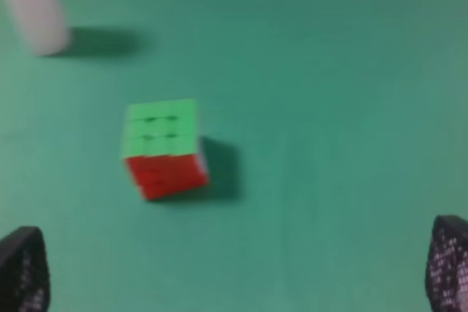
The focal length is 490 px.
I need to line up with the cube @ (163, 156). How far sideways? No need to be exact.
Should be 37 mm to the left.

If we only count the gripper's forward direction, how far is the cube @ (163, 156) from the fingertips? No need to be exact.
Roughly 240 mm ahead of the tips.

